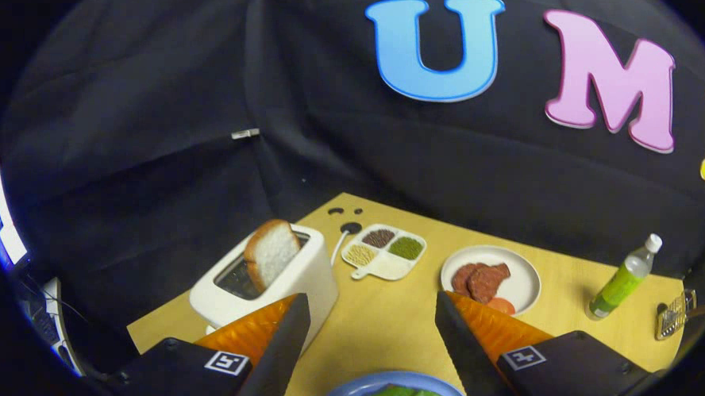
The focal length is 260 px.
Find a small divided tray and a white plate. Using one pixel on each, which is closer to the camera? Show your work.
Small divided tray: at (383, 251), depth ≈ 54.3 cm
White plate: at (521, 287), depth ≈ 41.8 cm
Compare the depths: 41.8 < 54.3
Closer: white plate
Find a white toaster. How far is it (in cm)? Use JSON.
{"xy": [221, 297], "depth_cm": 25.7}
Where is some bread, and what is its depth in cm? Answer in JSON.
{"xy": [274, 245], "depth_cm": 31.7}
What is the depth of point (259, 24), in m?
0.665
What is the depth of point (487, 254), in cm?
50.9
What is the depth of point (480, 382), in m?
0.073
